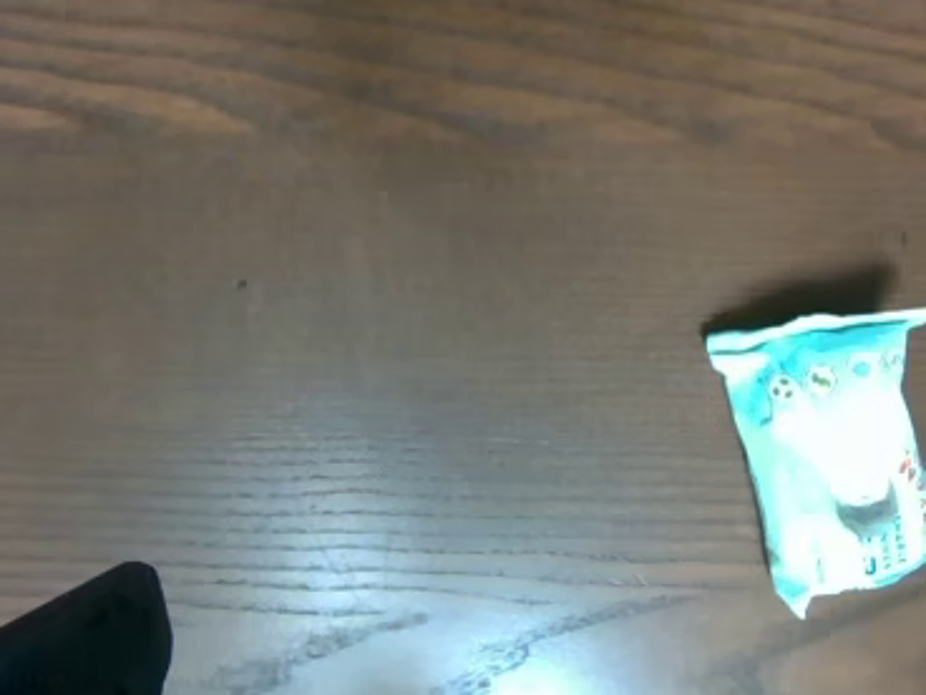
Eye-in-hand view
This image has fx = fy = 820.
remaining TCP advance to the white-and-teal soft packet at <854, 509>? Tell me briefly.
Roughly 184 mm.

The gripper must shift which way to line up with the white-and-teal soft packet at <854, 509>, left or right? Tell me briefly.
For the white-and-teal soft packet at <854, 509>, it's right.

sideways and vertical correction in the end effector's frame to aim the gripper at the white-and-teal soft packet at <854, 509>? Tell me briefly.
Shift 117 mm to the right and 133 mm down.

